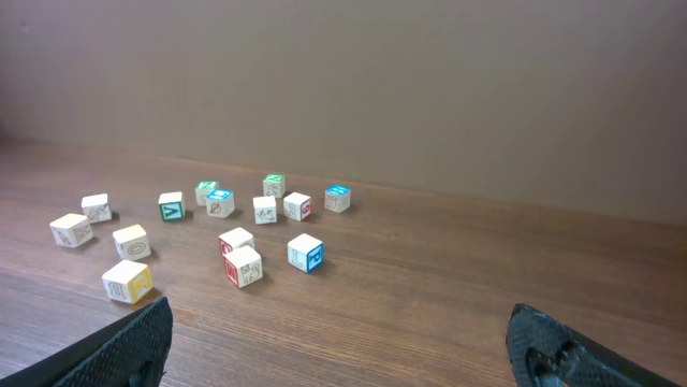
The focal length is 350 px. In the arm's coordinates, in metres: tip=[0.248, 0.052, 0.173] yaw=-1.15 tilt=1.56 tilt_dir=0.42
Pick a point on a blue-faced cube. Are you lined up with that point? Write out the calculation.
Blue-faced cube: at (306, 247)
Where the gripper would land if it went straight down: below the picture
Error right in the picture: about -0.033 m
Error up in the picture: about 0.262 m
Picture right, in the arm's axes = (cos(yaw), sin(yaw)) = (cos(-1.15), sin(-1.15)) = (0.408, -0.913)
Picture up, in the arm's axes = (-sin(yaw), cos(yaw)) = (0.913, 0.408)
Move = error right * picture right + error up * picture up = -0.033 * (0.408, -0.913) + 0.262 * (0.913, 0.408) = (0.226, 0.137) m
Goal = tip + move = (0.248, 0.052) + (0.226, 0.137) = (0.474, 0.189) m
Length of the move = sqrt(0.226^2 + 0.137^2) = 0.264 m
Lined up (within 0.02 m)? 0.264 >= 0.02, so no
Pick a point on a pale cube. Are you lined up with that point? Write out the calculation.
Pale cube: at (127, 278)
Where the gripper would land if it went straight down: below the picture
Error right in the picture: about -0.203 m
Error up in the picture: about 0.198 m
Picture right, in the arm's axes = (cos(yaw), sin(yaw)) = (cos(-1.15), sin(-1.15)) = (0.408, -0.913)
Picture up, in the arm's axes = (-sin(yaw), cos(yaw)) = (0.913, 0.408)
Move = error right * picture right + error up * picture up = -0.203 * (0.408, -0.913) + 0.198 * (0.913, 0.408) = (0.098, 0.266) m
Goal = tip + move = (0.248, 0.052) + (0.098, 0.266) = (0.346, 0.318) m
Length of the move = sqrt(0.098^2 + 0.266^2) = 0.283 m
Lined up (within 0.02 m)? 0.283 >= 0.02, so no
